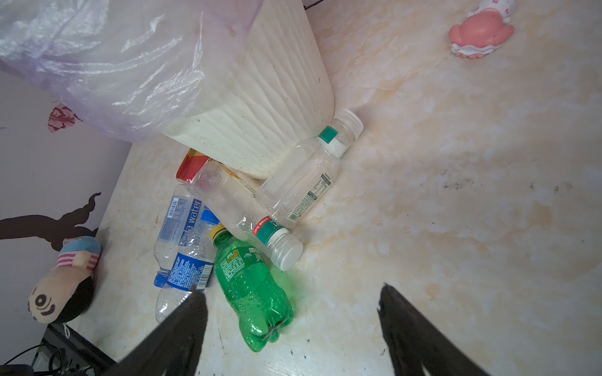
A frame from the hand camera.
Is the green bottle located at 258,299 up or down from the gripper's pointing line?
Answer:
down
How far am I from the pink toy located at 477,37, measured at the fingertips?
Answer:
337 mm
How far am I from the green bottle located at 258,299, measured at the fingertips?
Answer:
171 mm
